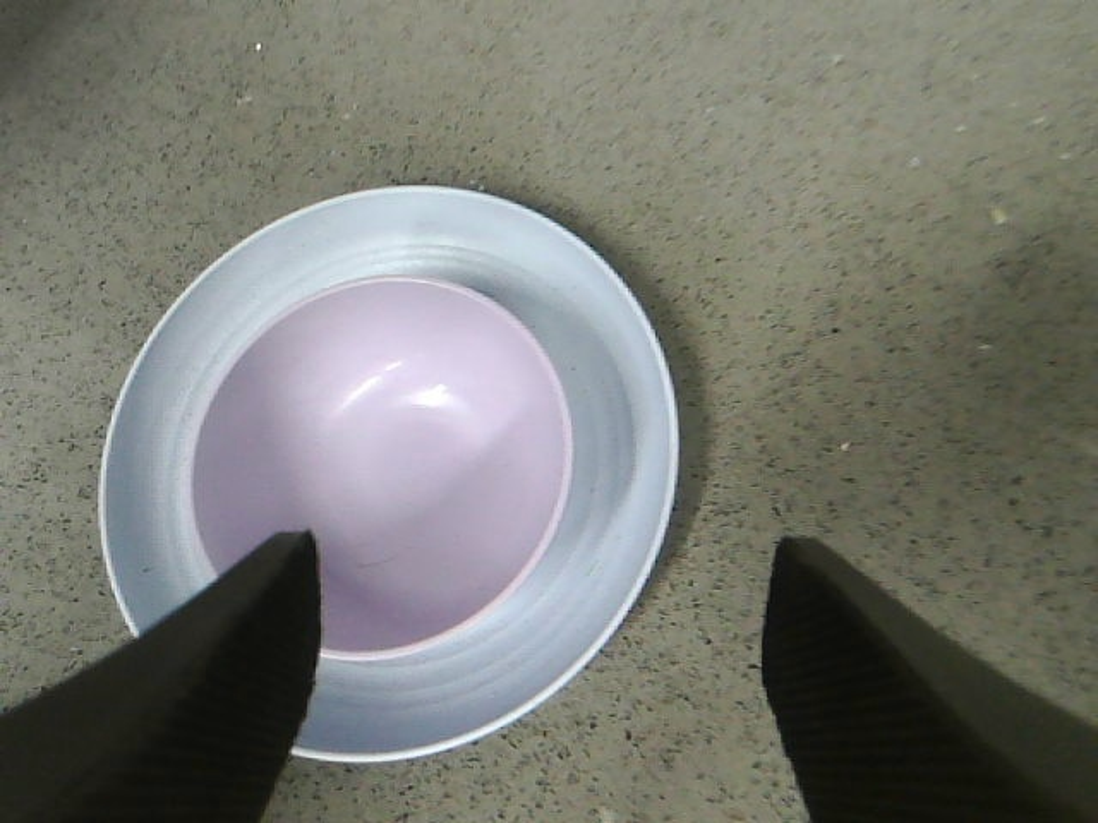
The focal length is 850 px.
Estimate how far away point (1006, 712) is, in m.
0.08
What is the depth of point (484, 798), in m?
0.31
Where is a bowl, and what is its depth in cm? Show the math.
Position in the image: (390, 420)
Endpoints: (246, 350), (527, 571)
Span in the image = √((527 - 246)² + (571 - 350)²) = 357 px
Actual span ≈ 13.2 cm
Distance from the camera = focal length × actual span / span in the image = 850 × 13.2 / 357 = 31.4 cm
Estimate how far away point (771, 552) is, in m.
0.33
